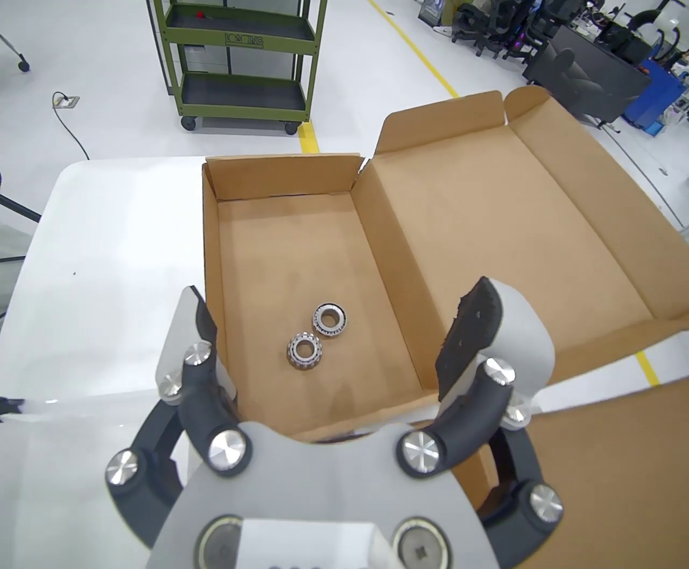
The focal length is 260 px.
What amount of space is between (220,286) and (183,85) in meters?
1.447

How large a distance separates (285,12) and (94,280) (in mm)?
1487

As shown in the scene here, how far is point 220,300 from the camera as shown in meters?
0.277

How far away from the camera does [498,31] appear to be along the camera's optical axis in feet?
7.786

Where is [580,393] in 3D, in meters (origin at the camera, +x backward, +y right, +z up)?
(-0.174, 0.180, -0.088)

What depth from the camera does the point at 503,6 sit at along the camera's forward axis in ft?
7.285

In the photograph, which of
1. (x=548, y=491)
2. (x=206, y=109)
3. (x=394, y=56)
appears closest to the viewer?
(x=548, y=491)

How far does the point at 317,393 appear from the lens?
25.7 cm

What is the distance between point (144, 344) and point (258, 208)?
0.210 metres

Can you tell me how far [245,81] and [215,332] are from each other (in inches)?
64.76

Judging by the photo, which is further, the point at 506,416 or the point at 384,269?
the point at 384,269

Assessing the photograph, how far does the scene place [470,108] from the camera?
0.325 meters

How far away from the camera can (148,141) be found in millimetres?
1168

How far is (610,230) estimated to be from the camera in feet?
0.830

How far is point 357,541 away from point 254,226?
13.38 inches

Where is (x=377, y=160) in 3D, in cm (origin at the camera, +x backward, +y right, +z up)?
(-34.8, 5.4, 15.4)

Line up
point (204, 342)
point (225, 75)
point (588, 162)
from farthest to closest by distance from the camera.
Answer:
point (225, 75) > point (588, 162) > point (204, 342)

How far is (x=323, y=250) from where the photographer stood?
341mm

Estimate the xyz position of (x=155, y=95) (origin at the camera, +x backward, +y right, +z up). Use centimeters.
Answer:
(-133.6, -99.2, 97.7)

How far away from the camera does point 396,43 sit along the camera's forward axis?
2.220 metres

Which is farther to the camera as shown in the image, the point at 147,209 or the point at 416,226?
the point at 147,209

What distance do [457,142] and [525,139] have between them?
0.291ft

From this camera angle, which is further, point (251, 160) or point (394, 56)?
point (394, 56)
